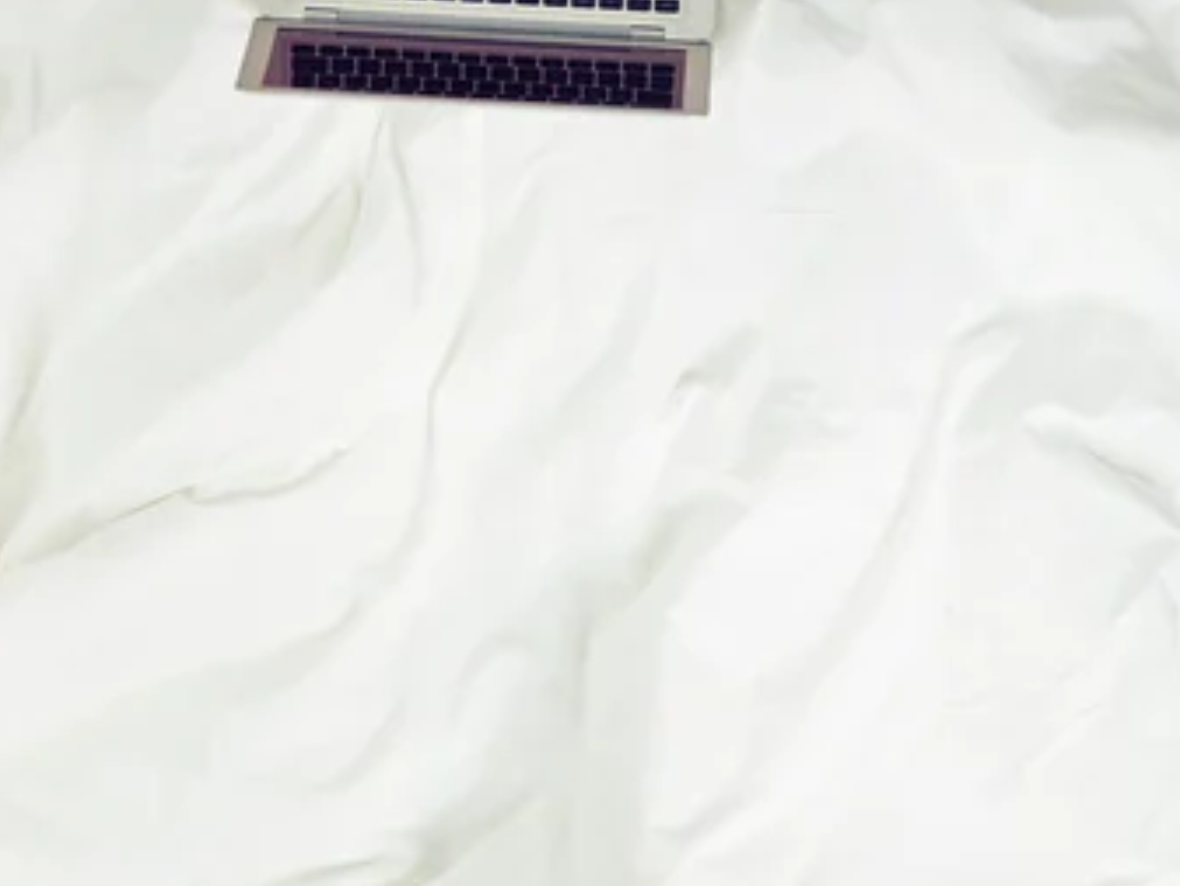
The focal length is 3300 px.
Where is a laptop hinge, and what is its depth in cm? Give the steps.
Pixel: (484, 26)
Edges: (281, 15), (684, 43)
Size in the image = √((684 - 281)² + (43 - 15)²) = 404 px
True size ≈ 28.7 cm
Distance = focal length · true size / size in the image = 3300 · 28.7 / 404 = 234.4 cm
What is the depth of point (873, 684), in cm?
227.4
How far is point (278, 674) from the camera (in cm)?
228.4
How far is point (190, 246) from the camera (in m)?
2.32
